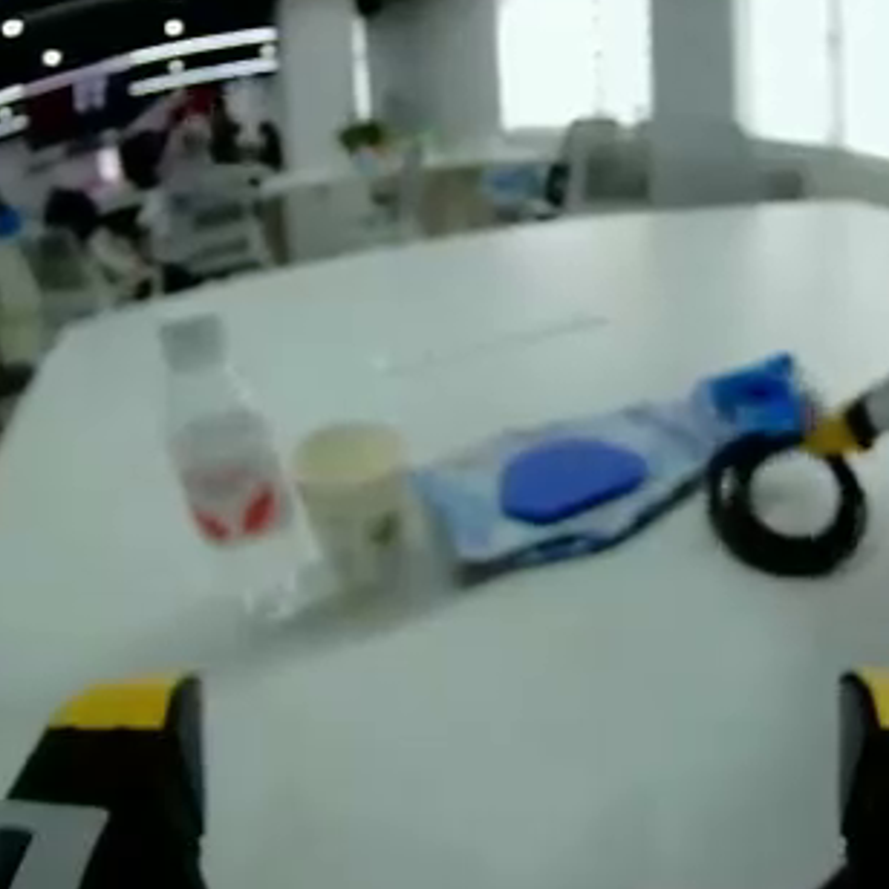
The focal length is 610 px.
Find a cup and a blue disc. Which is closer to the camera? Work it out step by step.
Cup: at (350, 463), depth: about 31.9 cm
Blue disc: at (567, 477), depth: about 41.4 cm
Comparison: 31.9 < 41.4
Answer: cup
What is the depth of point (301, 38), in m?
4.728
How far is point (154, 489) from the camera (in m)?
0.438
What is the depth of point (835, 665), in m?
0.271
